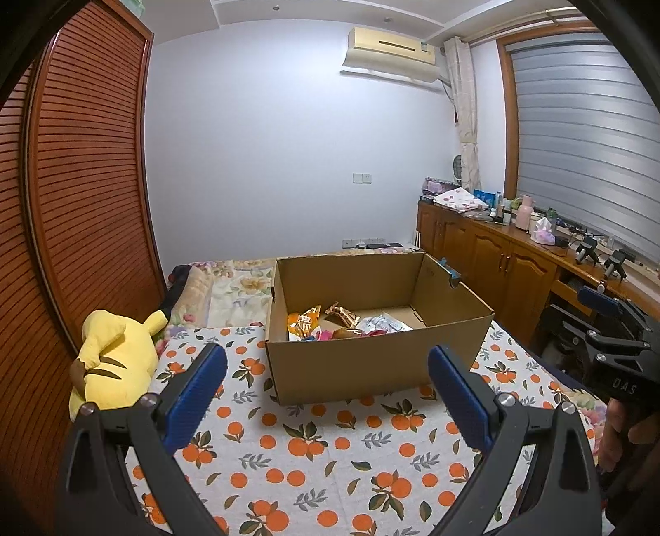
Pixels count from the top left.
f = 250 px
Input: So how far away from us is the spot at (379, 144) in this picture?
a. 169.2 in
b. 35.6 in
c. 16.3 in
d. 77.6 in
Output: d
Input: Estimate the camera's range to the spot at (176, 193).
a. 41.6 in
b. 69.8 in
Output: b
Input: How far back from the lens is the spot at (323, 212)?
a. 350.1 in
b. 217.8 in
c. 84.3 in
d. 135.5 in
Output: c
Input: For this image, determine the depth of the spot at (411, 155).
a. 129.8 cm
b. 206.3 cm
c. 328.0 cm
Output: b
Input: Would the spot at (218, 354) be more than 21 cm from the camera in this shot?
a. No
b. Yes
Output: a
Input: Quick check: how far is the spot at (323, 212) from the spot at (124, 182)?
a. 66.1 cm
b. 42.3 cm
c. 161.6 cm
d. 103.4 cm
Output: c
